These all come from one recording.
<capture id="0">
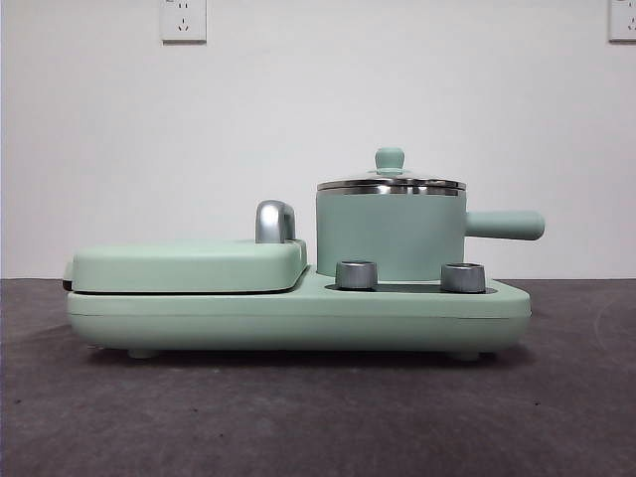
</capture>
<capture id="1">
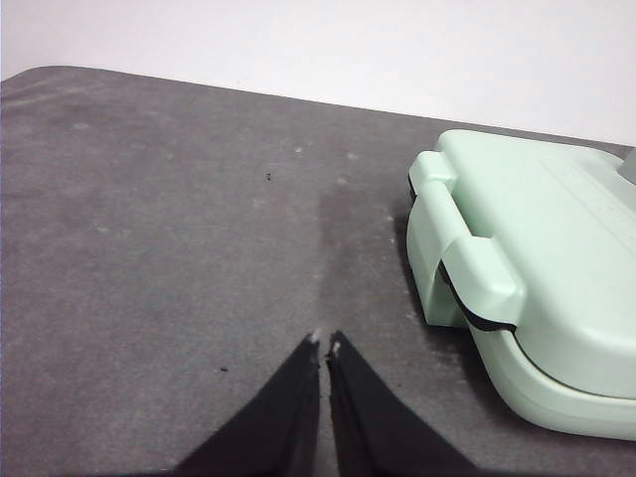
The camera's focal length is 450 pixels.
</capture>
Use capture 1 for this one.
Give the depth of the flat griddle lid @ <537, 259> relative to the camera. Roughly 23.2 centimetres
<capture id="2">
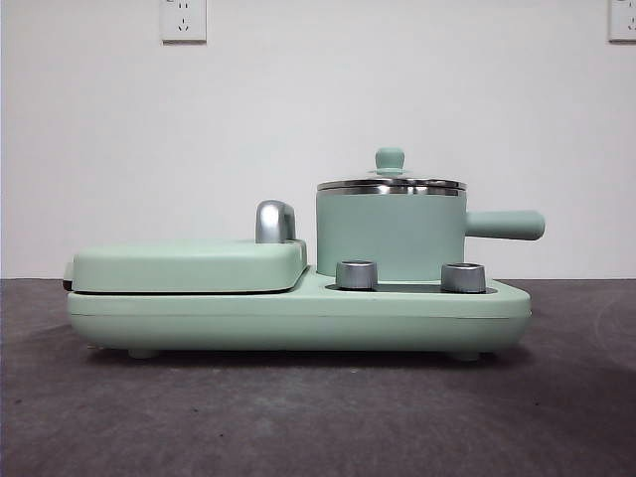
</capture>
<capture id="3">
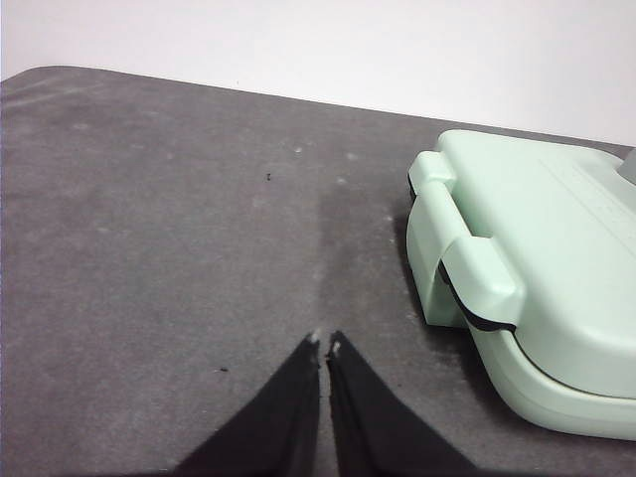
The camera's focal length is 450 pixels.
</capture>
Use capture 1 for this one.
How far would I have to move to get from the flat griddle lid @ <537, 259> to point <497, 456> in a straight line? Roughly 10.3 centimetres
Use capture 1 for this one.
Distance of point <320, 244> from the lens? Roughly 36.7 centimetres
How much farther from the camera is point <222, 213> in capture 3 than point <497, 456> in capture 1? 15.1 centimetres
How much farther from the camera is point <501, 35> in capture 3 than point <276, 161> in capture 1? 16.8 centimetres
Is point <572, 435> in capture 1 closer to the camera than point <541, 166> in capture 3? Yes
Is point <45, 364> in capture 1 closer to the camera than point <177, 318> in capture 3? Yes
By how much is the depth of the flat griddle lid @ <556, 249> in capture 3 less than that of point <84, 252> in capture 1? 7.4 centimetres
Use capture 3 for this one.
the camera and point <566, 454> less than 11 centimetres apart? No
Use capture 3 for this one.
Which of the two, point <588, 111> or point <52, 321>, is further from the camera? Point <588, 111>
